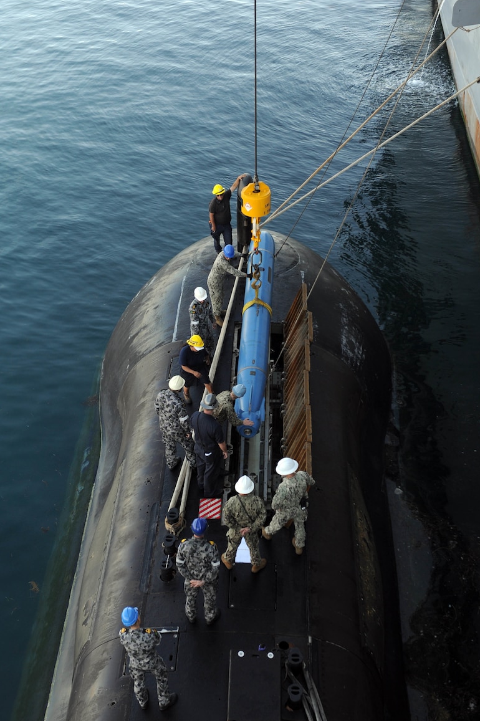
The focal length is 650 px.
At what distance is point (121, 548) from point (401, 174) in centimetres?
2271

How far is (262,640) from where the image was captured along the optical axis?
9.01 meters

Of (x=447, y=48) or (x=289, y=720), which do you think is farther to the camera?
(x=447, y=48)

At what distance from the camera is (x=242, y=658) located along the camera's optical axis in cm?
870

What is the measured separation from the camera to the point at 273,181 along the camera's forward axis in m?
28.0

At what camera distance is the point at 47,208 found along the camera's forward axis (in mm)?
26797

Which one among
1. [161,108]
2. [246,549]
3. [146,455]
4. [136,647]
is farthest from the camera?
[161,108]

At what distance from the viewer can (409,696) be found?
11323mm

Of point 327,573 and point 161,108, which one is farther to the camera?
point 161,108

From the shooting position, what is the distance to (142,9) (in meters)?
46.4

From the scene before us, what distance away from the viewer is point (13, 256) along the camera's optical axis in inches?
947

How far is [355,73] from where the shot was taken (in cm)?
3572

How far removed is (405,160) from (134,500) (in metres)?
23.4

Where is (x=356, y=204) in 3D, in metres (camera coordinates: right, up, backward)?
(4.85, 6.49, -26.92)

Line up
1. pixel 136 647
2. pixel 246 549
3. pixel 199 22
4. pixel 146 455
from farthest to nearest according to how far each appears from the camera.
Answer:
pixel 199 22 > pixel 146 455 > pixel 246 549 > pixel 136 647

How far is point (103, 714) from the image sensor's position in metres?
8.68

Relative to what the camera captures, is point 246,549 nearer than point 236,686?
No

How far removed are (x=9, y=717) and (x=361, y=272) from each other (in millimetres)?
17043

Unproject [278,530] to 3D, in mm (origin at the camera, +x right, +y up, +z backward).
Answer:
(607, -2641, -10023)

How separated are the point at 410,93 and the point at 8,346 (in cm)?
2457

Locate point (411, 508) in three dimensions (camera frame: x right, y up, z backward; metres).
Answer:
(3.95, -3.41, -14.79)

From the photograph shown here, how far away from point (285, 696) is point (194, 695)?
3.99ft

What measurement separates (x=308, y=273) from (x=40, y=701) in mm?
11334
